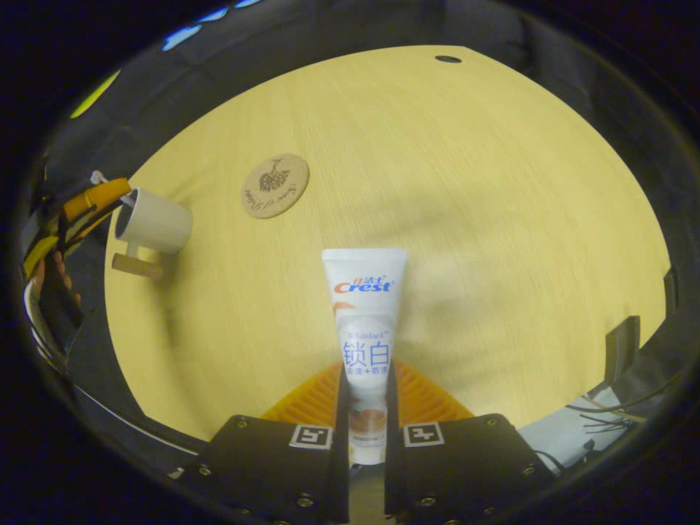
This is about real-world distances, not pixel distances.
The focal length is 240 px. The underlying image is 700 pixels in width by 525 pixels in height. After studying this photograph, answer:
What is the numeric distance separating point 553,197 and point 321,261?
0.26m

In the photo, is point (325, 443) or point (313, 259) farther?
point (313, 259)

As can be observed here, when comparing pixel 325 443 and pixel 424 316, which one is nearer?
pixel 325 443

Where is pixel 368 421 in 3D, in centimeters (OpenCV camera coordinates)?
(0.9, 11.2, 11.3)

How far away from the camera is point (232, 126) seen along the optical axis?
32.4 cm

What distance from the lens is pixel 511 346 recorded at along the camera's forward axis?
0.16m

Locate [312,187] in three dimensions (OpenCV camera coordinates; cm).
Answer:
(-4.1, -9.1, 24.0)

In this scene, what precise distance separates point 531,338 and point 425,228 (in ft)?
0.50

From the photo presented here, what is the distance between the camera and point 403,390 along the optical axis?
4.02 inches

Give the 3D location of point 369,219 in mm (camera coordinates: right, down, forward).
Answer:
(18, -45, 215)

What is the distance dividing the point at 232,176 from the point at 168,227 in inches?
4.72

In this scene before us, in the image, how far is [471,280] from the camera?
0.18 metres

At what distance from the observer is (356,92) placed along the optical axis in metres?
0.26

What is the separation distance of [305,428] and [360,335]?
6.1 cm

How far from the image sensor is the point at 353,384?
4.68 inches

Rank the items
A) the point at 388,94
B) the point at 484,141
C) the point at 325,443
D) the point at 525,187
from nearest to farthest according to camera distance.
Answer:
the point at 325,443
the point at 525,187
the point at 484,141
the point at 388,94

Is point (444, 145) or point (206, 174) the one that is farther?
point (206, 174)

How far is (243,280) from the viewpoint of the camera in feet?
0.78

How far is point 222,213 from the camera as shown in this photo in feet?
0.88

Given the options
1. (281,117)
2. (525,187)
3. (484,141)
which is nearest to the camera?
(525,187)

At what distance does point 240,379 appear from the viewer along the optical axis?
0.22 metres

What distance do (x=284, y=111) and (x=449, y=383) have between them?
0.46m

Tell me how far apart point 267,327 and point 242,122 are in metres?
0.39
